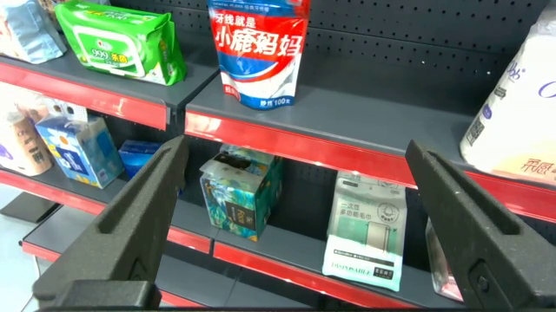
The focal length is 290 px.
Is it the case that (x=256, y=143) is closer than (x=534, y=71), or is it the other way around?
(x=534, y=71)

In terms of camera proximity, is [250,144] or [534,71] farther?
[250,144]

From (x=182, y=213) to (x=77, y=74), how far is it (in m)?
0.381

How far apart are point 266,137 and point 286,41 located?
0.135 meters

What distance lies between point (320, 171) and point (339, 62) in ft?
1.104

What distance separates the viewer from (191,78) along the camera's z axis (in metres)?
0.497

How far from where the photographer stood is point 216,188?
0.597 metres

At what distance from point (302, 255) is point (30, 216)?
3.843 feet

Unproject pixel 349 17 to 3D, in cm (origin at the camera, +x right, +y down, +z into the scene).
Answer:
(14.5, -27.2, 54.8)

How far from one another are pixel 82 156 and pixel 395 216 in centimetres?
75.7

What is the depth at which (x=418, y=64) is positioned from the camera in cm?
55.8

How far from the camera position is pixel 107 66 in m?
0.470

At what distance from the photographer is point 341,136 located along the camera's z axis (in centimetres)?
39.5

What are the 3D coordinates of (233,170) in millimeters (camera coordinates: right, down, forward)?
(-87, 22, 610)

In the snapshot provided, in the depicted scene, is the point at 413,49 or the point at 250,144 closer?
the point at 250,144

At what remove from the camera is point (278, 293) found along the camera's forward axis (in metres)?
0.872

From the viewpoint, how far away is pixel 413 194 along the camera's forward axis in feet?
2.594

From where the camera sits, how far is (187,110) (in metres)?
0.436

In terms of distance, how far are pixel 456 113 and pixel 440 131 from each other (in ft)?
0.228

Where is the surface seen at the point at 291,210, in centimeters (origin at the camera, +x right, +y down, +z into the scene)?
(4.6, 13.4, 76.5)

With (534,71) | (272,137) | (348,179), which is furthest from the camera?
(348,179)

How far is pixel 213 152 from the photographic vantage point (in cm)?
82.8

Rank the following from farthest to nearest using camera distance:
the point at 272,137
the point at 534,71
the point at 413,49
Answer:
1. the point at 413,49
2. the point at 272,137
3. the point at 534,71
